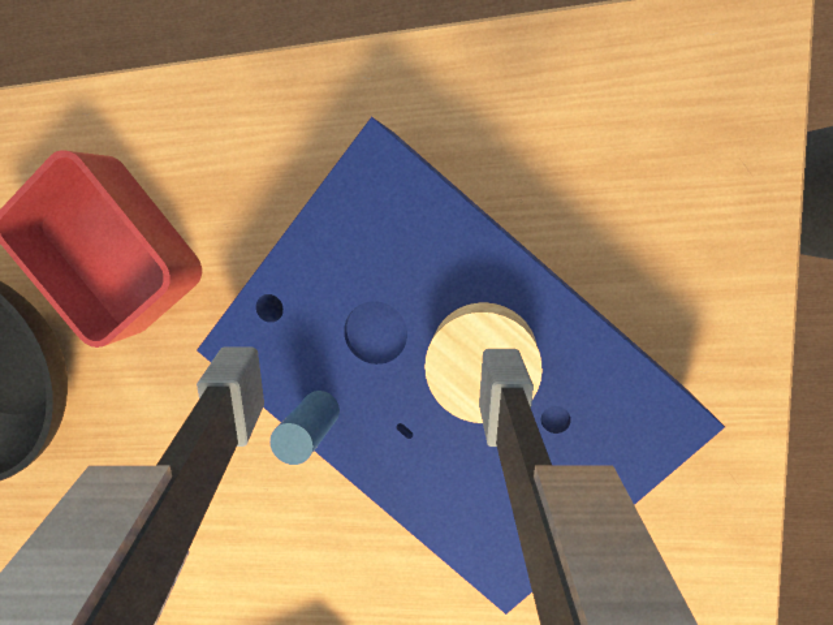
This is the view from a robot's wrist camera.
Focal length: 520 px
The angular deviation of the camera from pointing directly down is 15°.
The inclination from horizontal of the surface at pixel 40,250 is 90°.
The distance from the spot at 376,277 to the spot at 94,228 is 0.17 m.
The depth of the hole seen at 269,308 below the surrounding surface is 0.02 m.
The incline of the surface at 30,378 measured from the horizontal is 0°.
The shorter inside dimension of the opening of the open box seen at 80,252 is 0.06 m.
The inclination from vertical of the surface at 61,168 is 0°.
